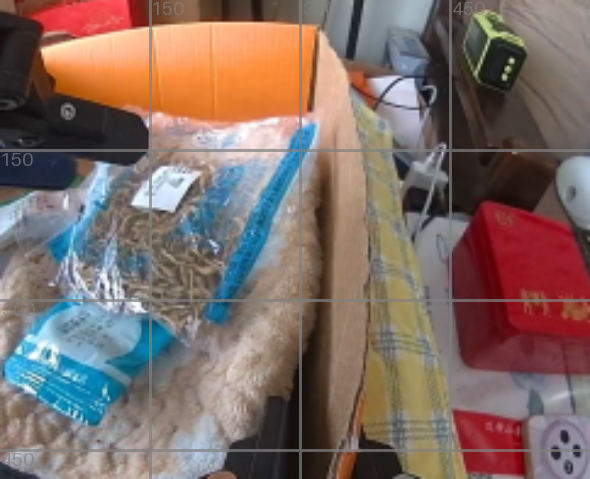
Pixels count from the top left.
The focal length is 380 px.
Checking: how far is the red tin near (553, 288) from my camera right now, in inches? 9.2in.
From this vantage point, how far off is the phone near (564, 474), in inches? 7.6in.
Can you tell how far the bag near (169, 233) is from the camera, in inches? 6.0in.
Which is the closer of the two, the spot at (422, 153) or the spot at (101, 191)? The spot at (101, 191).
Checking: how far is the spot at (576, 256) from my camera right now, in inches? 10.1in.
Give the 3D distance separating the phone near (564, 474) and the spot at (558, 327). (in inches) 4.7in.
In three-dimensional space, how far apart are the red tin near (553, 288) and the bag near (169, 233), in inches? 10.1in.
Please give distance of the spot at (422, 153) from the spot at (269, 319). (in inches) 21.9in.
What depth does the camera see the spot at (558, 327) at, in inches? 8.4in.
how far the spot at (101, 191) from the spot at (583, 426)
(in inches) 15.1in.
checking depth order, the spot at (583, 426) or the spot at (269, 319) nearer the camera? The spot at (269, 319).
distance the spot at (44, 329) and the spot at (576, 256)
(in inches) 14.2in.
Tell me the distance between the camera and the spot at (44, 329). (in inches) 4.8in.
